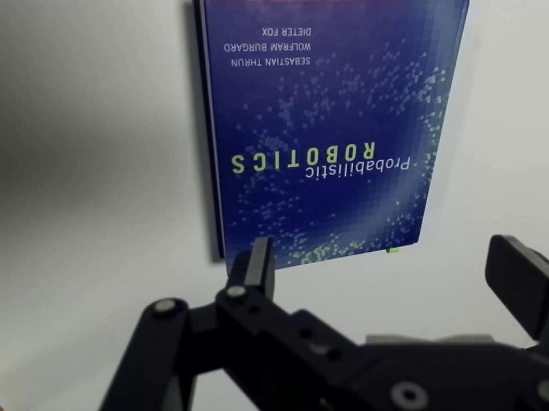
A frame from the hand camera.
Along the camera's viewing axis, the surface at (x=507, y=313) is 59.7 cm out.
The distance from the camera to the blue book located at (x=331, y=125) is 31.8 cm.
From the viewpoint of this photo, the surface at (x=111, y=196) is 33.7 cm away.
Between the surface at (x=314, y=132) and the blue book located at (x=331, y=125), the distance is 1.6 cm.
